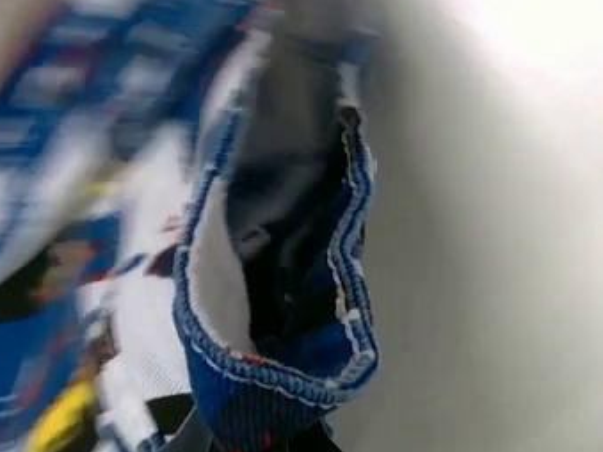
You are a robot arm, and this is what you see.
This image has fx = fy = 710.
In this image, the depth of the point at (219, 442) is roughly 9.8cm.
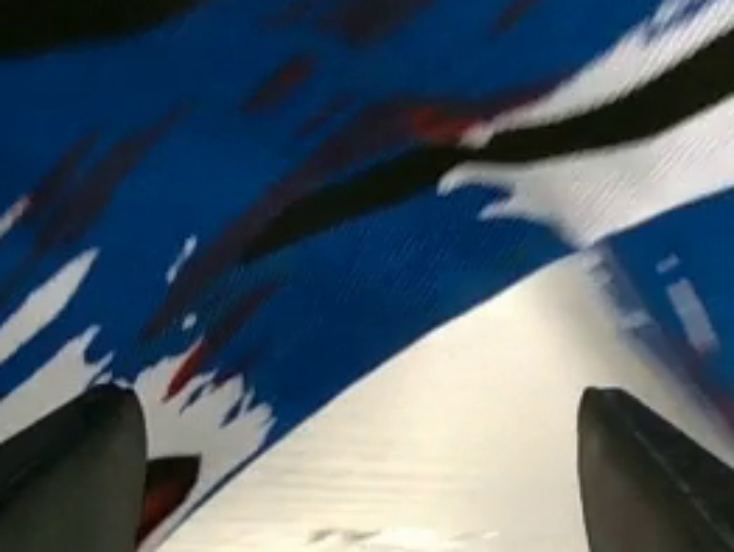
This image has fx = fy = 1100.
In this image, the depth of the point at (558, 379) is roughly 20.9cm.
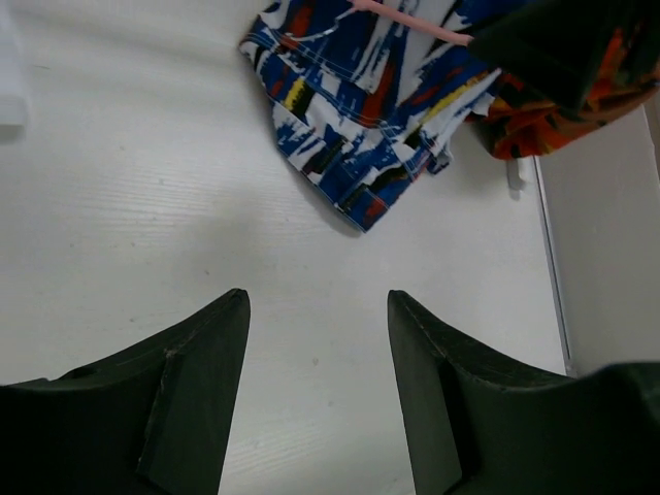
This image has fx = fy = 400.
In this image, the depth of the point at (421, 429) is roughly 9.7cm.
